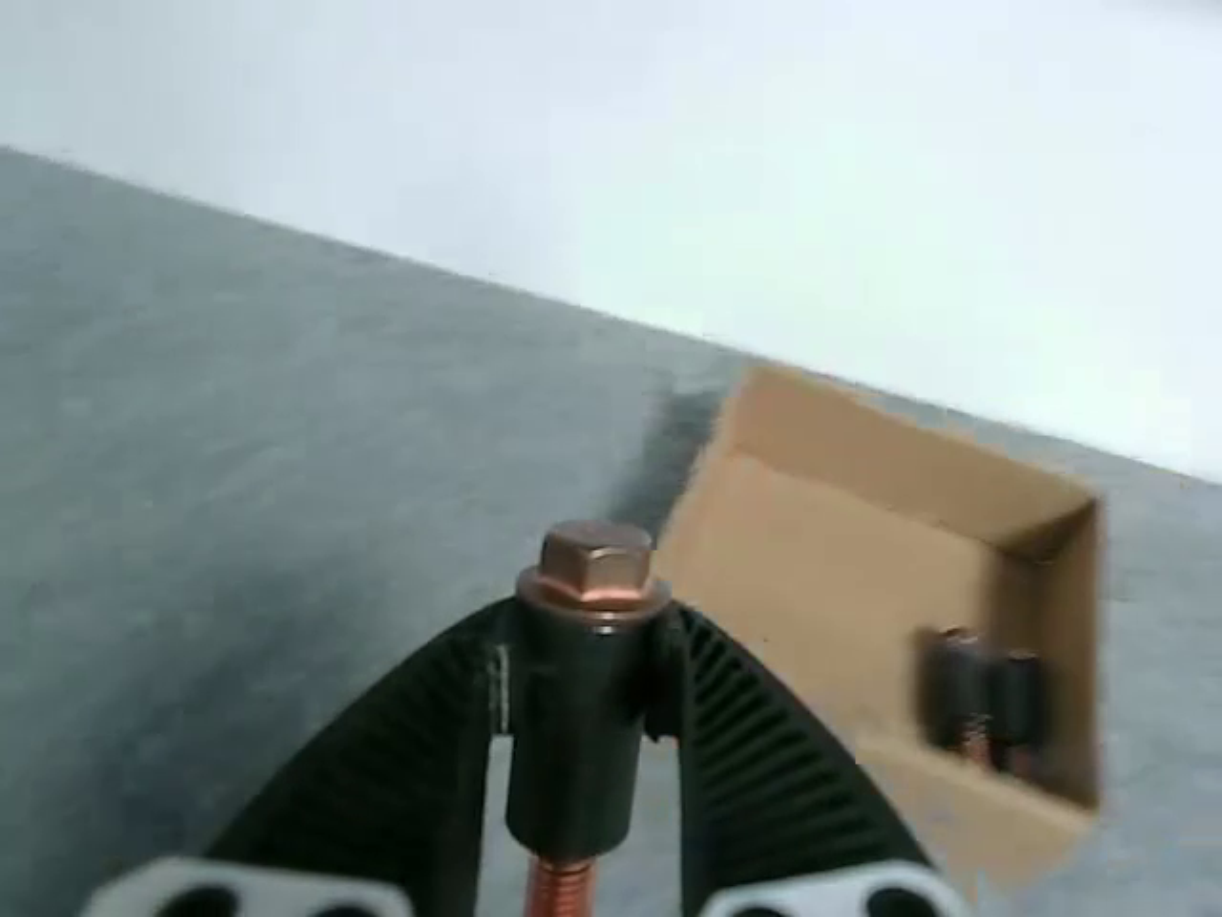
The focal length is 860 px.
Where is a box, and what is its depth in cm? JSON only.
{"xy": [837, 526], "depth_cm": 38.9}
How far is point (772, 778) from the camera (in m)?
0.092
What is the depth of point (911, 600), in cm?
36.5
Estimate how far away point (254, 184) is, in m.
0.492
